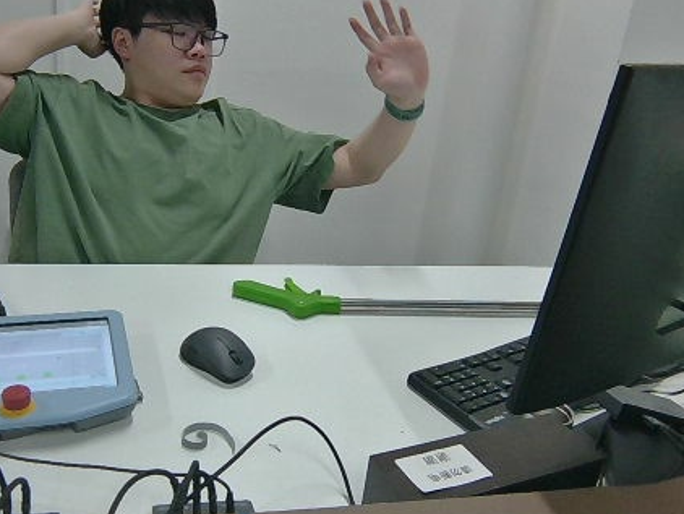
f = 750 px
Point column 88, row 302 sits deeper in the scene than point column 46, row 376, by 22.9 centimeters.
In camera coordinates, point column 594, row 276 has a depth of 64.6 centimeters.
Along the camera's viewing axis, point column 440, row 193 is 264.2 centimeters out.
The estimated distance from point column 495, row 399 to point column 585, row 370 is 22.4 centimeters.
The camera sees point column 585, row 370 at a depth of 71.7 centimeters.
